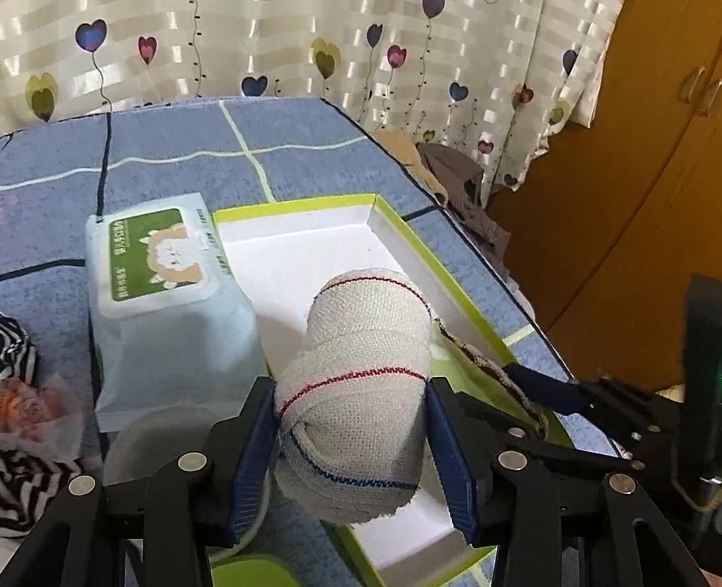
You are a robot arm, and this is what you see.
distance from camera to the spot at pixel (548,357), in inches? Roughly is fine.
12 inches
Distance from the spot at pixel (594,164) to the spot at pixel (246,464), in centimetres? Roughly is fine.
102 centimetres
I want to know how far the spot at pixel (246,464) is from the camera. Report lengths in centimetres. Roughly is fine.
8 centimetres
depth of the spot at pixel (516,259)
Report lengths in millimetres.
1088 millimetres
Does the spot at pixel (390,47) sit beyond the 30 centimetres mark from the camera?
yes
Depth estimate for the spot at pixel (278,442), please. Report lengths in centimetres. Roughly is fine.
10 centimetres
